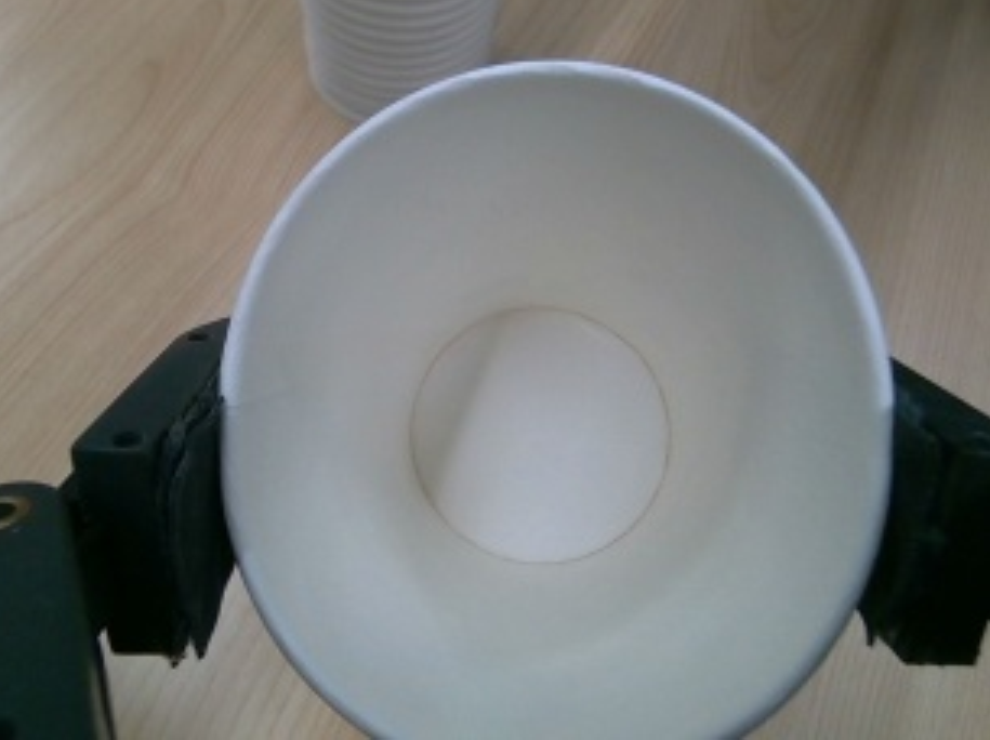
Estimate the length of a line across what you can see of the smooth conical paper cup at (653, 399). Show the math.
Physical size ≈ 7.4 cm
Edge pixels: (225, 399), (891, 399)
Size in pixels = 891 − 225 = 666 px
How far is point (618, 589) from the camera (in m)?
0.098
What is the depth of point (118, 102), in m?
0.271
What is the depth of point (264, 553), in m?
0.080
